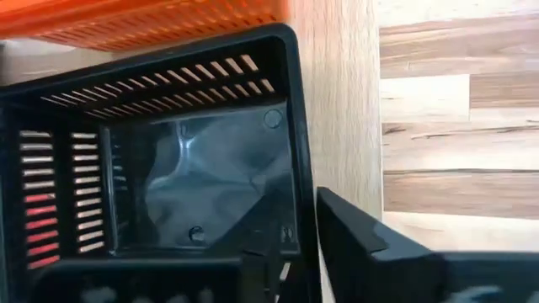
Query: Tell me whether the black basket seen at 152,135 is left or right of the end effector.
Result: left
Query: Along the line the hand is pointing, how far ahead of the fingertips does the black basket seen at 152,135 lie?
Result: 2.9 in
